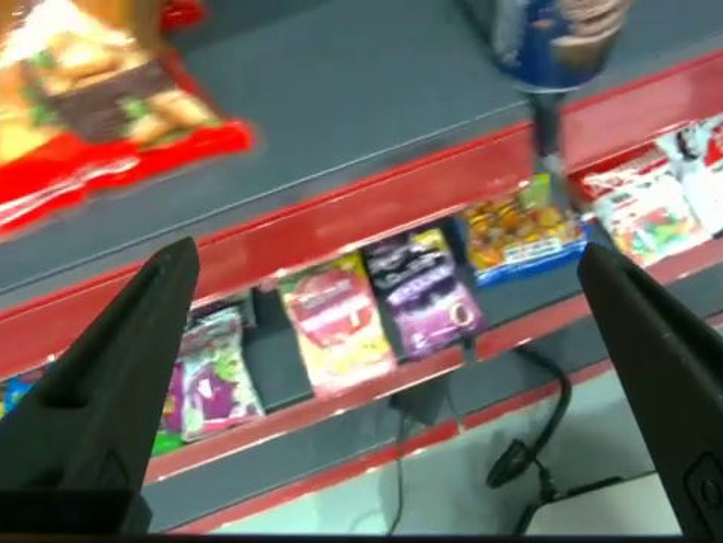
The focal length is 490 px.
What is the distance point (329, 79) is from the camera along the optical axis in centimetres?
30.2

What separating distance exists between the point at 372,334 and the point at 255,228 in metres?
0.399

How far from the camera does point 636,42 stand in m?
0.280

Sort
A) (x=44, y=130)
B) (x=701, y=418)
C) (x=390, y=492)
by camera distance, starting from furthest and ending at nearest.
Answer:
(x=390, y=492), (x=44, y=130), (x=701, y=418)

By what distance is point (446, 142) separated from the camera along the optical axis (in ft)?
0.894

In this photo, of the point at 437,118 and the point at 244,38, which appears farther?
the point at 244,38

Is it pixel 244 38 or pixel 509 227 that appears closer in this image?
pixel 244 38

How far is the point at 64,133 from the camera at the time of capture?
0.256 m

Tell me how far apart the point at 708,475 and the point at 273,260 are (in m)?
0.229

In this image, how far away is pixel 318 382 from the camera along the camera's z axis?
0.637 meters

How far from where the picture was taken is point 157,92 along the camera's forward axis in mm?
257

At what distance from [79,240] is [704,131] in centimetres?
78.2

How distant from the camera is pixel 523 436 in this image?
1001mm

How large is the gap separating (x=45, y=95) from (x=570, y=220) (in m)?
0.610

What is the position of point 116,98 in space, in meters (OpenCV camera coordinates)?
(-0.126, -0.089, 0.253)

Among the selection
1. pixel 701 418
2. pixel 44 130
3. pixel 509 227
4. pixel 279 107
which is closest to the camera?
pixel 701 418

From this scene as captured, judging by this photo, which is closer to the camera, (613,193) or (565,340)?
(613,193)

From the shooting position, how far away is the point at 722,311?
40.15 inches

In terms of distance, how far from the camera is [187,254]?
4.51 inches

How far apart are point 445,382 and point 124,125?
2.779 ft

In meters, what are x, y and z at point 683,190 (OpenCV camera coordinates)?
(0.442, -0.110, 0.678)

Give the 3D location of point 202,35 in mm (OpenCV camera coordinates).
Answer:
(-107, -159, 333)

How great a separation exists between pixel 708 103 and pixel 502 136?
0.439 ft
